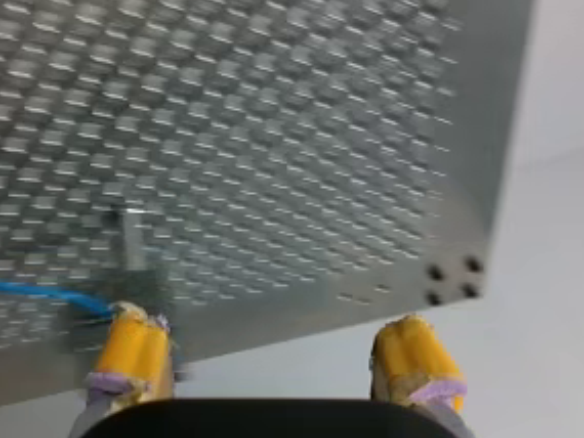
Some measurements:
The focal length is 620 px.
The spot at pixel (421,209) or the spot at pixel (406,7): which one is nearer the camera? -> The spot at pixel (406,7).
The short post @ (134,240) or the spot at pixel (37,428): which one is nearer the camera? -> The short post @ (134,240).
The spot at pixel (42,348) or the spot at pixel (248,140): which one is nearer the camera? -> The spot at pixel (248,140).
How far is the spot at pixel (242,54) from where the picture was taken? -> 32.5 cm.
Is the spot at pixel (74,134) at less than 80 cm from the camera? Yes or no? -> Yes.
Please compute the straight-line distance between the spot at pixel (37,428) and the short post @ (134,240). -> 24.8 cm.
